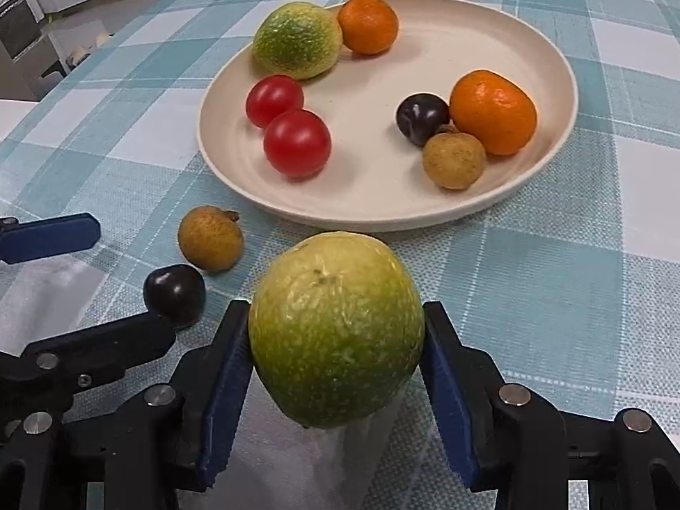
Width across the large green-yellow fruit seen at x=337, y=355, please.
About 4.7 cm.
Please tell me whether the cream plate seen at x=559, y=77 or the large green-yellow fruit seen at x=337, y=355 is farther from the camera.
The cream plate.
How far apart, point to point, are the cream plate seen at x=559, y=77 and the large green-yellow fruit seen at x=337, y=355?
About 20.2 cm.
